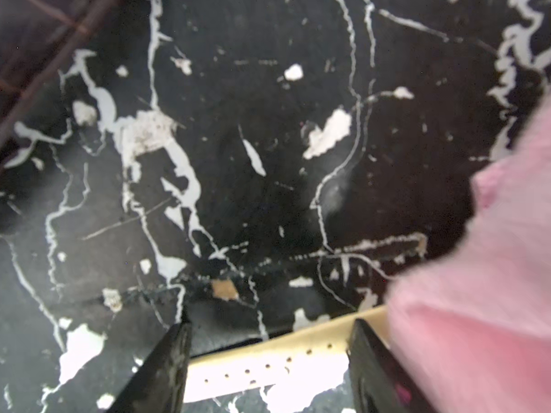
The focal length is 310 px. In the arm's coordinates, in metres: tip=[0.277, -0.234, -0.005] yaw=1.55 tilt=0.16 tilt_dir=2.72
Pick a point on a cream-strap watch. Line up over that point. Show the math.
Cream-strap watch: at (267, 364)
Spot straight below the gripper: (272, 338)
Error right in the image ≈ -0.002 m
Error up in the image ≈ -0.008 m
Image right, in the arm's axes = (cos(yaw), sin(yaw)) = (cos(1.55), sin(1.55)) = (0.021, 1.000)
Image up, in the arm's axes = (-sin(yaw), cos(yaw)) = (-1.000, 0.021)
Move = error right × image right + error up × image up = -0.002 × (0.021, 1.000) + (-0.008) × (-1.000, 0.021) = (0.008, -0.002) m
Target = tip + move = (0.277, -0.234) + (0.008, -0.002) = (0.285, -0.236) m
Distance to move = √(0.008² + (-0.002)²) = 0.008 m
Lined up before the move (within 0.02 m)? 0.008 < 0.02, so yes
